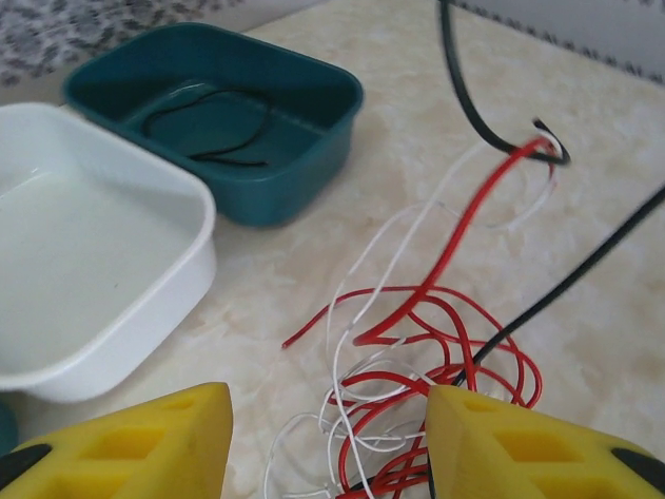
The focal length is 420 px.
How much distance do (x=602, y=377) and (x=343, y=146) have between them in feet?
0.797

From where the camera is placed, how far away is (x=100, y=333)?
206 millimetres

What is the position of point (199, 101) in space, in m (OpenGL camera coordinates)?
(-0.141, 0.156, -0.436)

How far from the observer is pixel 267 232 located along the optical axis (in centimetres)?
33.2

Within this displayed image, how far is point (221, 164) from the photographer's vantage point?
37.7cm

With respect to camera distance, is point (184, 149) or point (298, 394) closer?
point (298, 394)

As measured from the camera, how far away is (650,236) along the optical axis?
1.083 feet

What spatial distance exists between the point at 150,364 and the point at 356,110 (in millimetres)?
236

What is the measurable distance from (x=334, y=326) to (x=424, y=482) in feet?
0.349

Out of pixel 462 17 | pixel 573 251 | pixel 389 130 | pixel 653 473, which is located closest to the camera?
pixel 653 473

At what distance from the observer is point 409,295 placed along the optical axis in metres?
0.296

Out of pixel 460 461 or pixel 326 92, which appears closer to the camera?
pixel 460 461

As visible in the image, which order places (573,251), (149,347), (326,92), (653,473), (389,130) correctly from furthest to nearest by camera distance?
(389,130) → (326,92) → (573,251) → (149,347) → (653,473)

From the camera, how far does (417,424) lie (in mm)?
242

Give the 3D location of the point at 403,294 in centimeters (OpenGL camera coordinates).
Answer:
(5.0, -3.2, -29.7)

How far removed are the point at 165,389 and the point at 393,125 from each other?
0.315m

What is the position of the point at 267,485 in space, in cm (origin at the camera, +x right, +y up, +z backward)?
(-3.6, -12.8, -22.2)

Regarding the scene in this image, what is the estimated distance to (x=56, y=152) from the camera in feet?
1.154

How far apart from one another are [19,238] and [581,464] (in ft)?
1.277

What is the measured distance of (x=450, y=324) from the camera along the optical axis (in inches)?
11.13

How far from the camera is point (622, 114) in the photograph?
431 millimetres

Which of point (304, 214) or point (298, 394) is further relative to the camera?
point (304, 214)

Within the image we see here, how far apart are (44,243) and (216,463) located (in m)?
0.316
